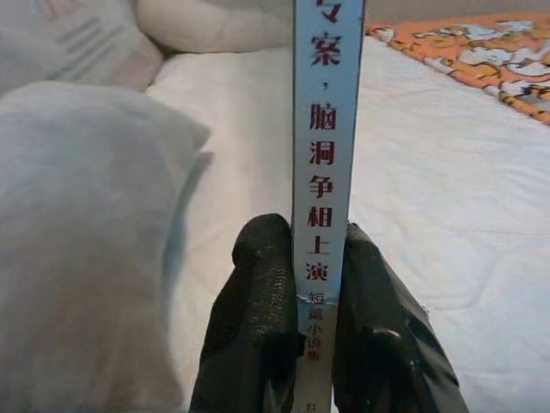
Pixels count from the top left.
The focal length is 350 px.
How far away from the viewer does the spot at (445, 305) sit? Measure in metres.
0.331m
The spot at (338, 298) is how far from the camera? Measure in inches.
2.8in
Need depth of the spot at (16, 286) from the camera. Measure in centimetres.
20.4cm
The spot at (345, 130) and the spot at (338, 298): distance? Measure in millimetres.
34mm
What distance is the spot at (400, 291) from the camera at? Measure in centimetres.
6.8cm
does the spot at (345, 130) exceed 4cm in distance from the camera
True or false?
true
